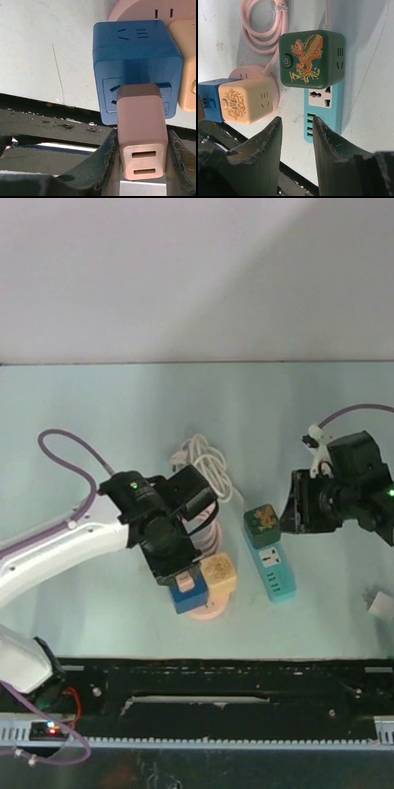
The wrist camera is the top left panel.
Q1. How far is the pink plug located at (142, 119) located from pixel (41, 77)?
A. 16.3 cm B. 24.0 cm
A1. A.

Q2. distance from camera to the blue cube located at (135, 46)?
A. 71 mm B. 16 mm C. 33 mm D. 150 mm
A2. D.

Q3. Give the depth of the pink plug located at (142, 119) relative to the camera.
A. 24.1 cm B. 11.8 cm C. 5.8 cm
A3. B.

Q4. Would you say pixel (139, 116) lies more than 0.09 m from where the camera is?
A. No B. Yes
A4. B.

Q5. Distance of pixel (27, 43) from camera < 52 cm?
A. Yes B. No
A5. A.

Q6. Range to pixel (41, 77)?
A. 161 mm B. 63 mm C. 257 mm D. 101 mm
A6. C.

